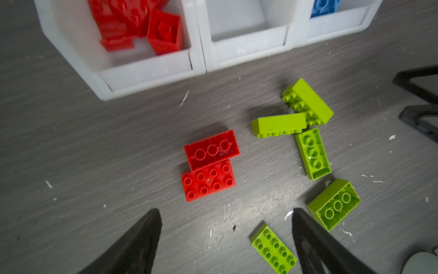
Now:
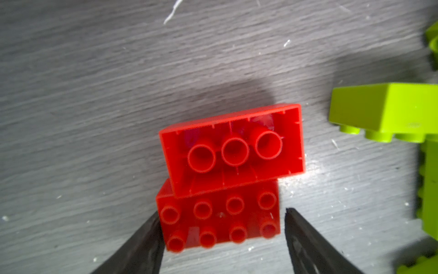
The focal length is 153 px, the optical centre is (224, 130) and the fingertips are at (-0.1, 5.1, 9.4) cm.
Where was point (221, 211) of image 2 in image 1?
[208, 177]
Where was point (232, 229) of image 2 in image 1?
[214, 184]
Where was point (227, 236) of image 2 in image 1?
[212, 188]
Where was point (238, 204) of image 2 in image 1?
[215, 172]
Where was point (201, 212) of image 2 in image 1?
[200, 178]
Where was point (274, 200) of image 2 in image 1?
[229, 168]
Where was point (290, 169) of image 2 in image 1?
[234, 153]
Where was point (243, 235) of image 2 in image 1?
[219, 186]
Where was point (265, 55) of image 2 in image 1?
[220, 112]
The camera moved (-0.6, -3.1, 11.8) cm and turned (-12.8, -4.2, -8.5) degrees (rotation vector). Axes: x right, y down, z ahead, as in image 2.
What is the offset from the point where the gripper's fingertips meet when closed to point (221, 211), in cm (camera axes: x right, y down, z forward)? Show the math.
Match in image 1: (208, 177)
Lens distortion: small
Corrected for the turn = (208, 177) rotated by (12.8, 4.2, 8.5) degrees = (216, 139)
Disparity in y = 139 - 211 = -72 px
Pixels from centre = 139 - 130 = 9 px
Depth = (focal length * move down - pixels from centre * move ahead) / disparity = (153 * (-3.1) - 9 * 11.8) / (-72) = (-474.3 - 106.2) / (-72) = -580.5 / (-72) = 8.1 cm
Right of the camera ~ -0.2 cm
Down from the camera ~ 4.0 cm
From the fingertips = (right, down, depth) - fingertips = (-0.2, 4.0, 8.1) - (-0.1, 5.1, 9.4) = (-0.1, -1.1, -1.3) cm
Would closing now pinch that exact spot? maybe
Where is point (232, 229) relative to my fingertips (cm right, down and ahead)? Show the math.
Match in image 1: (214, 184)
Lens distortion: small
Corrected for the turn = (214, 184) rotated by (12.8, 4.2, 8.5) degrees = (220, 147)
Disparity in y = 147 - 229 = -82 px
Pixels from centre = 147 - 130 = 17 px
Depth = (focal length * move down - pixels from centre * move ahead) / disparity = (153 * (-3.1) - 17 * 11.8) / (-82) = (-474.3 - 200.6) / (-82) = -674.9 / (-82) = 8.2 cm
Right of the camera ~ 0.4 cm
Down from the camera ~ 5.0 cm
From the fingertips = (right, down, depth) - fingertips = (0.4, 5.0, 8.2) - (-0.1, 5.1, 9.4) = (0.5, -0.1, -1.2) cm
Would closing now pinch that exact spot? yes
